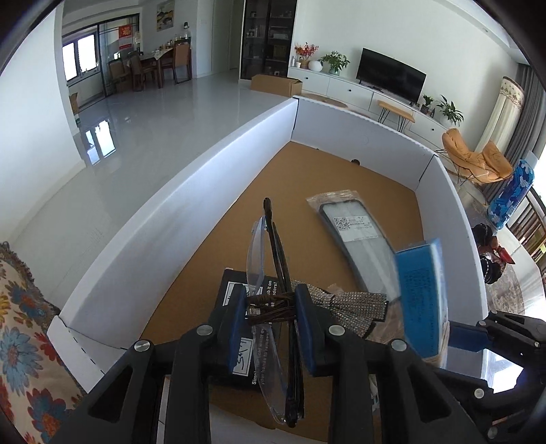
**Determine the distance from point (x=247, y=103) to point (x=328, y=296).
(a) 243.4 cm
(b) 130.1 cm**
a

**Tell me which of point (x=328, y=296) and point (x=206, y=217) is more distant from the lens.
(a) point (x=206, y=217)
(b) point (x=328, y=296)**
a

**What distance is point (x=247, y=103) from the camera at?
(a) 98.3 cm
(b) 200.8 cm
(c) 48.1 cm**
b

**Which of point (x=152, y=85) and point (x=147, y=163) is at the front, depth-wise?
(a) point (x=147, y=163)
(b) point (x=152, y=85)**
a

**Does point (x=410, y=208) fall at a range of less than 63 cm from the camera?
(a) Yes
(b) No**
a

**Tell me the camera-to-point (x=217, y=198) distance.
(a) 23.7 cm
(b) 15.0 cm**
a

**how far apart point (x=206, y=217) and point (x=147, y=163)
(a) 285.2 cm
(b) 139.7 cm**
b

